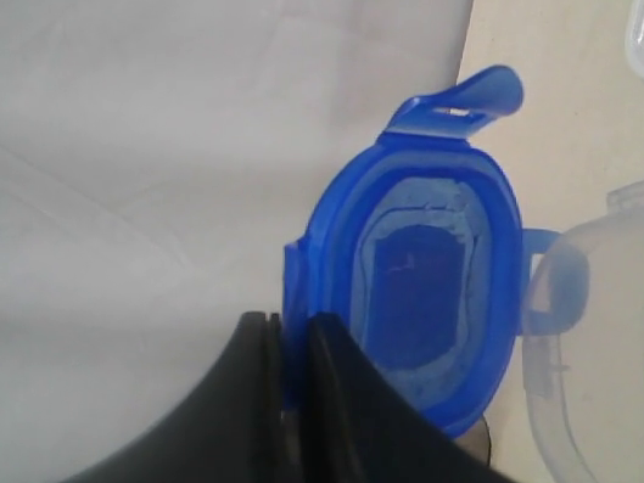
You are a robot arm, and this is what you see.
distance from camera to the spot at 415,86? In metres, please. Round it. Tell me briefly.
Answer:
0.56 m, roughly.
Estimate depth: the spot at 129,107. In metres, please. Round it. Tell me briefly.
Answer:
Somewhere near 0.50 m.
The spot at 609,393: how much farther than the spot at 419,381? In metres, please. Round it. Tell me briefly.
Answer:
Just about 0.20 m.
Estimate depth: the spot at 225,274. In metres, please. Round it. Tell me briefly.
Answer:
0.55 m.
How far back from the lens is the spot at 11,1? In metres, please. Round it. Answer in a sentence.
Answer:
That's 0.46 m.
